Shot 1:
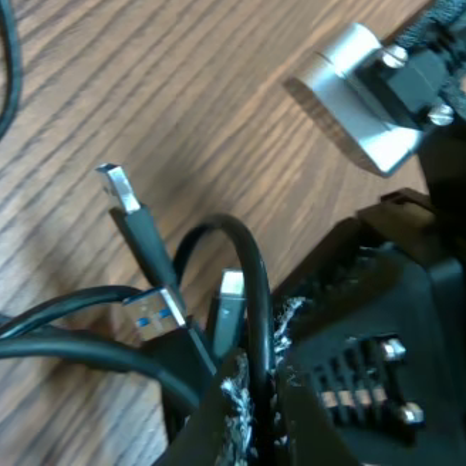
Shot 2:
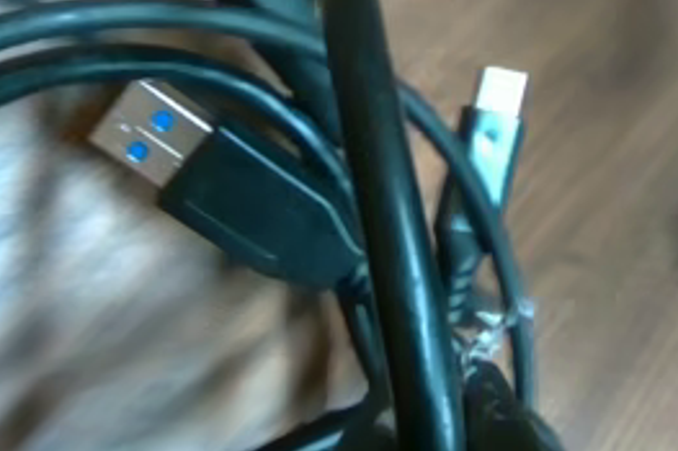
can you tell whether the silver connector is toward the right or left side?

left

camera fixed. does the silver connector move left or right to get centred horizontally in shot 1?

right

